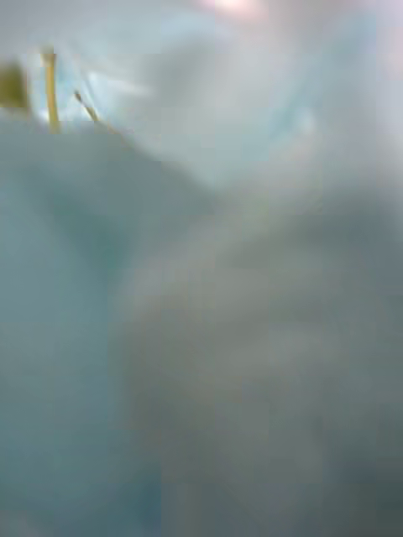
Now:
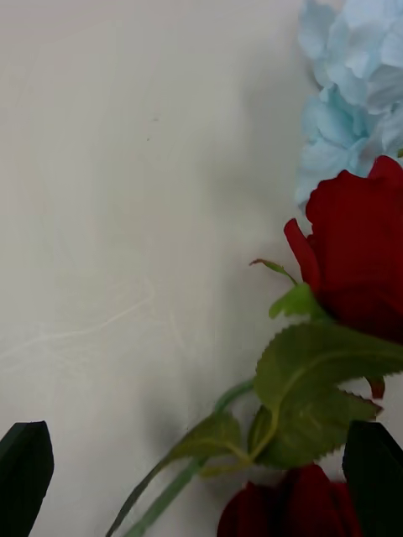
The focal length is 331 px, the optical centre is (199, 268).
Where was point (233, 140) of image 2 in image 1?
out of view
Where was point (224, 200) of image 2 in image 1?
out of view
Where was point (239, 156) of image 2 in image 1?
out of view
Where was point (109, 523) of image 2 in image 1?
out of view
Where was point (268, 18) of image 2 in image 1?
out of view
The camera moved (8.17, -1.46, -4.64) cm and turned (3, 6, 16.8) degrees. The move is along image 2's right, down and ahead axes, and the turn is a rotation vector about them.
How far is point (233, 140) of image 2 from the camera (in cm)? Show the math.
Match in image 1: out of view, so can't triangulate
Depth by eye: about 18.3 cm
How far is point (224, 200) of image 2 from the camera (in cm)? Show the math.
Match in image 1: out of view, so can't triangulate
Depth by eye: about 17.9 cm
